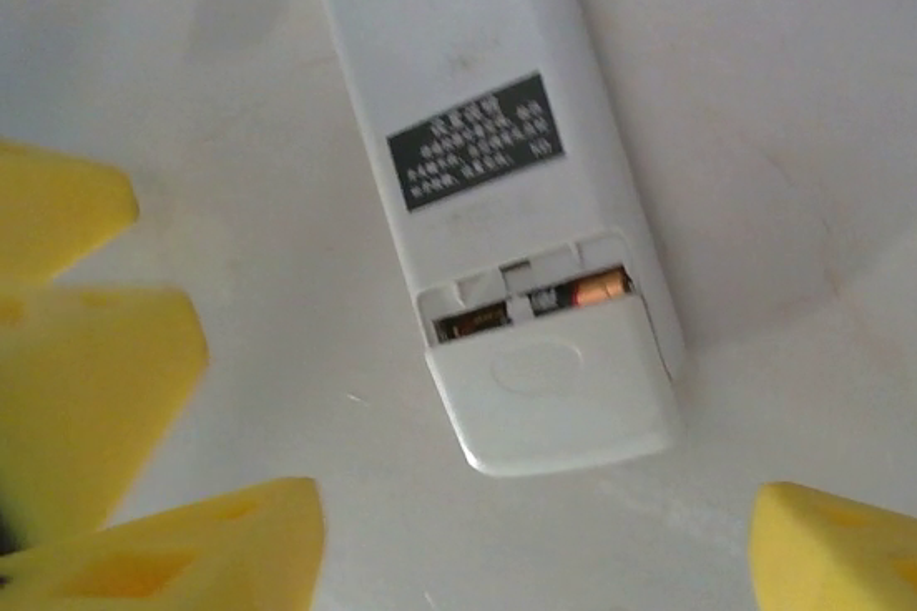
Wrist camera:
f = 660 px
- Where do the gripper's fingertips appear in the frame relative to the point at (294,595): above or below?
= above
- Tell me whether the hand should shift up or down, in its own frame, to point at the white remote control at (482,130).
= up
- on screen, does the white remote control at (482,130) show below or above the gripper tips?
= above
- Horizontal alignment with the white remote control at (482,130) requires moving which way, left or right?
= left
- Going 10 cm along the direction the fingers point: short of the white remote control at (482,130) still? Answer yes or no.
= no
